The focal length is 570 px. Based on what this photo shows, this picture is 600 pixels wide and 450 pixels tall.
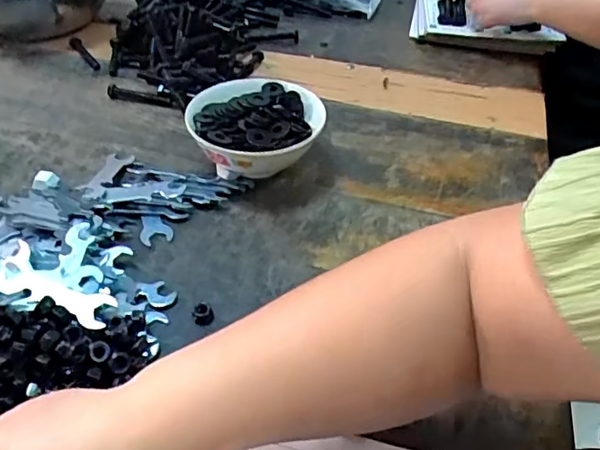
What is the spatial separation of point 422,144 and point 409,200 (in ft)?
0.327

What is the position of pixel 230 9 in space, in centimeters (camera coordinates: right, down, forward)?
(-10.4, -32.2, 83.5)

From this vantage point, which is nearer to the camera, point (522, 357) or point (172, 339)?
point (522, 357)

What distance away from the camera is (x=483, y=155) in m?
0.638

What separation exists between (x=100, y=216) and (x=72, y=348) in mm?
147

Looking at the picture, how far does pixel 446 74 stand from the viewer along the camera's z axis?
0.797 meters

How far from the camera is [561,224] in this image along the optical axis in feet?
0.853

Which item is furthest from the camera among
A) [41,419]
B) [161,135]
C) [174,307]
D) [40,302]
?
[161,135]

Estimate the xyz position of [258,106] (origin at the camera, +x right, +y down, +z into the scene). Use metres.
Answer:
(-0.043, -0.123, 0.585)

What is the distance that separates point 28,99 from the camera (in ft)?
2.254

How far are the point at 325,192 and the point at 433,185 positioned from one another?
4.51 inches

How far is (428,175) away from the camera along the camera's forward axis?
61.1 cm

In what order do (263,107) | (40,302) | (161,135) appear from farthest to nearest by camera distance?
(161,135) > (263,107) > (40,302)

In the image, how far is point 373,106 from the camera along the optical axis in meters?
0.721

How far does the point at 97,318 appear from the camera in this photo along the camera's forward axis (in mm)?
426

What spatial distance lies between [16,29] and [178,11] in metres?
0.231

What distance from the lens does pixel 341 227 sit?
54.5 centimetres

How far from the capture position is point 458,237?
1.068 feet

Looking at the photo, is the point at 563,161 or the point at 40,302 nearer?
the point at 563,161

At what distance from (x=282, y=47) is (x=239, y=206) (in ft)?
1.216

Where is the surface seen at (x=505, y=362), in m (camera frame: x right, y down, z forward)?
(0.108, 0.072, 0.309)

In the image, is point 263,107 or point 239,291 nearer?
point 239,291

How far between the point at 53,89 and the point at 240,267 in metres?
0.403
